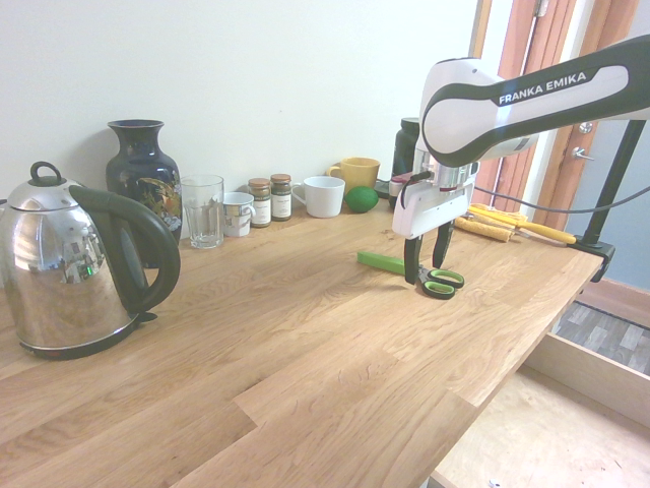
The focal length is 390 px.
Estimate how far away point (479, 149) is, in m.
0.458
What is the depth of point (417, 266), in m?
0.667
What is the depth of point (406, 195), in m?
0.585
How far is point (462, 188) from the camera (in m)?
0.688
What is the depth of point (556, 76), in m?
0.384
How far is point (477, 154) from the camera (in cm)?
46.4
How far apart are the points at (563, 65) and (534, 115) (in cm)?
4.9
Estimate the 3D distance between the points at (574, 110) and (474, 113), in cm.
9.8
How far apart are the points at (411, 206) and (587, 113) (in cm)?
25.2
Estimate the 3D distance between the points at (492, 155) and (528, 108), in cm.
9.5
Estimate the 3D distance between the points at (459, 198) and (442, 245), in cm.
9.2
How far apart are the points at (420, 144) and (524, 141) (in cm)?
14.9
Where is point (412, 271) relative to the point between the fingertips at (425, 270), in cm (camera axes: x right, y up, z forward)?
-3.2, 0.1, -4.3
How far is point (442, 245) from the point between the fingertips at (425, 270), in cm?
5.7
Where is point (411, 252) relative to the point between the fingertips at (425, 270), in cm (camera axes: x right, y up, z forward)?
-3.7, 3.5, -6.0
